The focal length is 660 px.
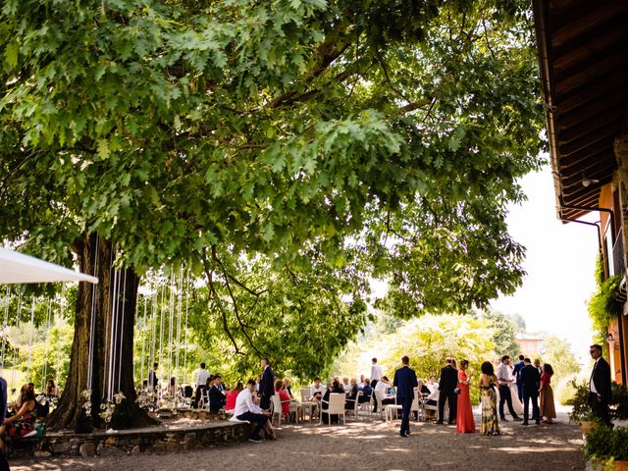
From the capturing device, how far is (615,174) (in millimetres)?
13273

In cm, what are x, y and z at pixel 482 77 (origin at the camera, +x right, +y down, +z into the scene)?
(263, -248, 1038)

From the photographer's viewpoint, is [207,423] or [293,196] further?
[207,423]

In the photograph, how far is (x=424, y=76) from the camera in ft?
36.7

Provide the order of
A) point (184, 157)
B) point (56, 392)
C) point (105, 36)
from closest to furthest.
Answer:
1. point (105, 36)
2. point (184, 157)
3. point (56, 392)

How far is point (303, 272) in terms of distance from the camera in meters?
17.5

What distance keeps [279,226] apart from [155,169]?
1941mm

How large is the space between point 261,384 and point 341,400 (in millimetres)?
2440

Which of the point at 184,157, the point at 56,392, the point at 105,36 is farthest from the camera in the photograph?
the point at 56,392

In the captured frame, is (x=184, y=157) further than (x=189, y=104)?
Yes

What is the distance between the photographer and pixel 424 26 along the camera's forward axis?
916 centimetres

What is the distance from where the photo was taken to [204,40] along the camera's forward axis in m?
6.68

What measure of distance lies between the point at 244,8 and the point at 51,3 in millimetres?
1940

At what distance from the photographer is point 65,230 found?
9.20 meters

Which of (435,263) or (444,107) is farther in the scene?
(435,263)

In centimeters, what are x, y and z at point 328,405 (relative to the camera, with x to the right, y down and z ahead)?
(39, 462, 1805)

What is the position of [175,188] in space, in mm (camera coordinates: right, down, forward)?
(-1663, -558, 7961)

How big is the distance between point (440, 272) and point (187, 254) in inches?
373

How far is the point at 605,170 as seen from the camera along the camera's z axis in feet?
45.9

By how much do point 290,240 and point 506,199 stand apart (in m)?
9.94

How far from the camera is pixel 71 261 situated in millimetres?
9133

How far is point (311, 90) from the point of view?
9.56 m

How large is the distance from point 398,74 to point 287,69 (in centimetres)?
484
